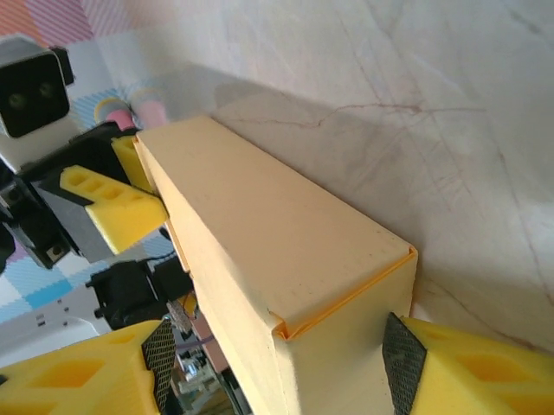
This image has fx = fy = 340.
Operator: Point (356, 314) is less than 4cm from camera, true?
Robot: No
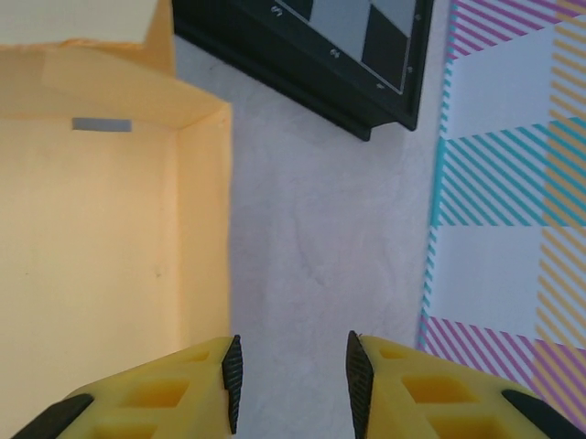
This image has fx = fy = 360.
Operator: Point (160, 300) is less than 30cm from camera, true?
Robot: Yes
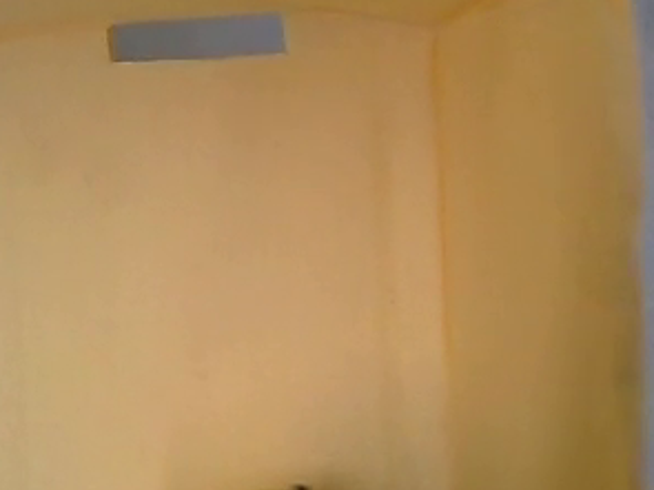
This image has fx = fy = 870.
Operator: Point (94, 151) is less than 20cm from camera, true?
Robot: Yes
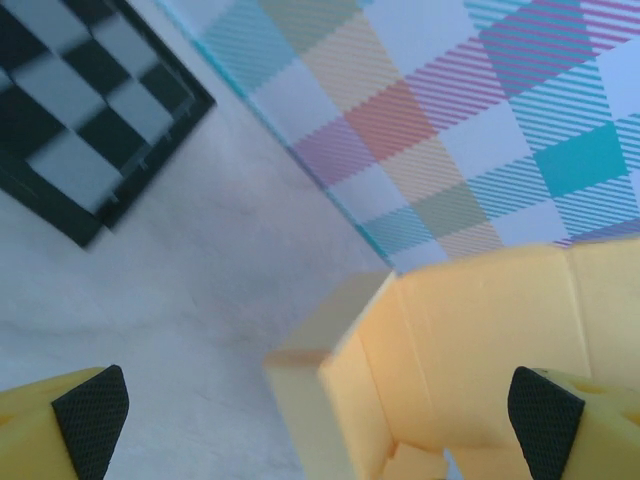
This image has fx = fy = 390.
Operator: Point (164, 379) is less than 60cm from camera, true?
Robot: Yes
